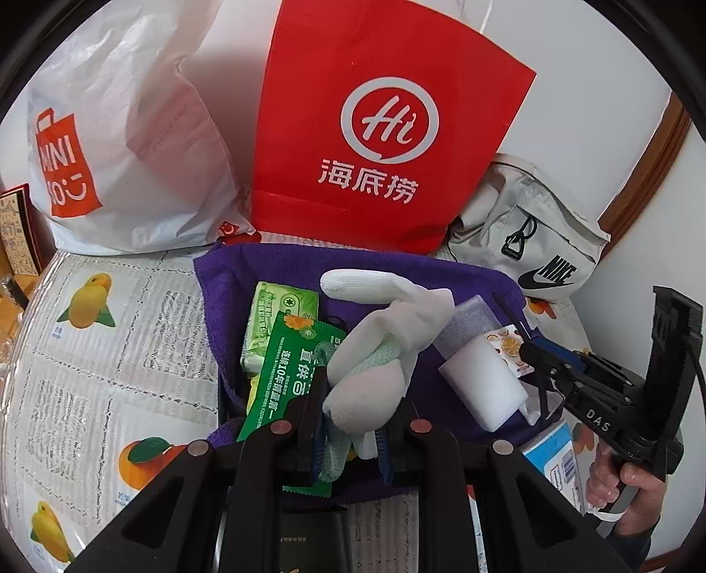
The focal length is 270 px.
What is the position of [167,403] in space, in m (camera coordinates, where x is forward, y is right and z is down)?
(0.163, -0.138, 0.075)

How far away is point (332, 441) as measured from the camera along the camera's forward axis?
0.344 feet

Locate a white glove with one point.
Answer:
[380,353]

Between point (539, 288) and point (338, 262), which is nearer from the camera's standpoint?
point (338, 262)

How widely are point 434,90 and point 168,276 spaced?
0.295m

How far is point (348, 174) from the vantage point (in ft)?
0.776

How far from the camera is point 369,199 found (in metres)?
0.259

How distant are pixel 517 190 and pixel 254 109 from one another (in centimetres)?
31.9

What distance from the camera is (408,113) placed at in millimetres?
183

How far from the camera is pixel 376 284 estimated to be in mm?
142

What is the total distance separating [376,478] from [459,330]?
0.176 m

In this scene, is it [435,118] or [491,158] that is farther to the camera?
[491,158]

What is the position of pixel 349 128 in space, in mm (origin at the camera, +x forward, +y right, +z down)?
(197, 1, -152)

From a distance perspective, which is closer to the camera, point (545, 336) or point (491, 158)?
point (491, 158)

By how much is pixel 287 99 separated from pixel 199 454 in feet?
0.793

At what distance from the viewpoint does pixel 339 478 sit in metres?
0.147

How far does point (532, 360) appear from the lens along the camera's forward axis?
0.184 meters

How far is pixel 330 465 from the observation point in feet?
0.347
